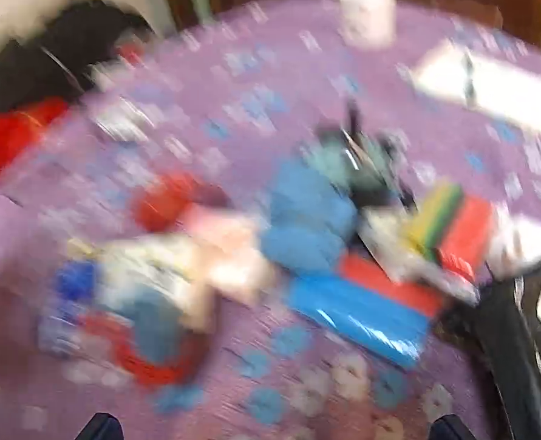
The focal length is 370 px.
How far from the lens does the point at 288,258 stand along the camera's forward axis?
21.6 cm

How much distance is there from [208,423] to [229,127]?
298mm

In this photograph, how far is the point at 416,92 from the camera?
403 millimetres

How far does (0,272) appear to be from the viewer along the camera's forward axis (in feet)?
0.99

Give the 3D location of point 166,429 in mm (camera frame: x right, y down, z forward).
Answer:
(-59, 112, 175)

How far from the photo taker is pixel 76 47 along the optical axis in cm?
118.8

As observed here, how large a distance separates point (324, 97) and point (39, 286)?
0.35 m

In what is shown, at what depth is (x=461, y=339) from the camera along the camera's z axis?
0.620ft

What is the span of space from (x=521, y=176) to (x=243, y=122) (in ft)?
0.92

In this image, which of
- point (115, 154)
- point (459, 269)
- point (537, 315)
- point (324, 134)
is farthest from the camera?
point (115, 154)

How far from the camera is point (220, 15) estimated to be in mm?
1455

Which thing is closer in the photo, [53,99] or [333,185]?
[333,185]

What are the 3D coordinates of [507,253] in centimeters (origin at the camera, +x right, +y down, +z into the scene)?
(14.7, 1.3, 19.9)

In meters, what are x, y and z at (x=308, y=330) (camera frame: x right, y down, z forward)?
(0.022, 0.064, 0.208)

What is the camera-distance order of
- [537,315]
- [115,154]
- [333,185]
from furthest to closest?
[115,154] → [333,185] → [537,315]

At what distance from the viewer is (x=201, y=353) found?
0.680ft

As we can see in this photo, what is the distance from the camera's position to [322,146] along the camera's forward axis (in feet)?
0.82

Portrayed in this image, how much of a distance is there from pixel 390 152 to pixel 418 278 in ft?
0.29

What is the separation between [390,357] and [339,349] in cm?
3.1

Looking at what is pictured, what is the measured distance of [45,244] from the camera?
0.32m

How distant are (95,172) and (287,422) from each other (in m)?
0.34

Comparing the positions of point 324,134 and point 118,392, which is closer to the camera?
point 118,392
